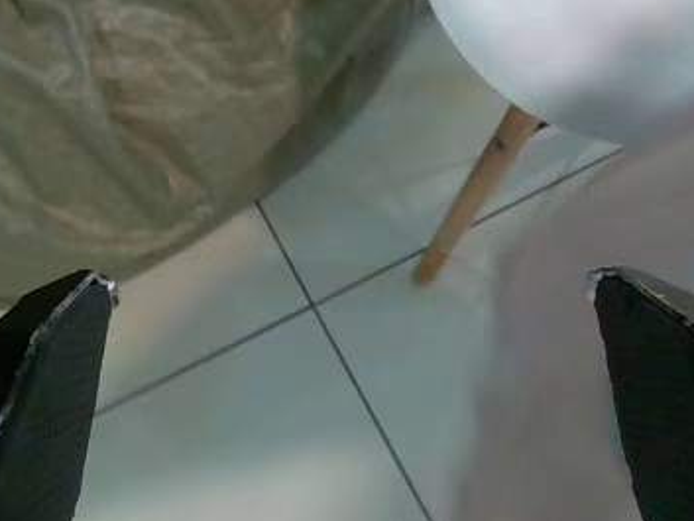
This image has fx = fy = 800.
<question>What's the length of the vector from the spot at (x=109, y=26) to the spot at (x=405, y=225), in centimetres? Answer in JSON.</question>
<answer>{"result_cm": 39.5}</answer>
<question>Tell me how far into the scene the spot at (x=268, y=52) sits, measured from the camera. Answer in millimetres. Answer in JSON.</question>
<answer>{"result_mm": 636}</answer>
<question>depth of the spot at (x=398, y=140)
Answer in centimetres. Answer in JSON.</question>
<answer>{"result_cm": 90.0}</answer>
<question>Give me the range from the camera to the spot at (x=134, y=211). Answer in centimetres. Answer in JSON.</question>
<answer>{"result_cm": 65.2}</answer>
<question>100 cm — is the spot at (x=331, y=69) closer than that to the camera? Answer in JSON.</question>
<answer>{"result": true}</answer>
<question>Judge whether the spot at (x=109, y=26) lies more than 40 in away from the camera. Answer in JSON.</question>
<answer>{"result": false}</answer>
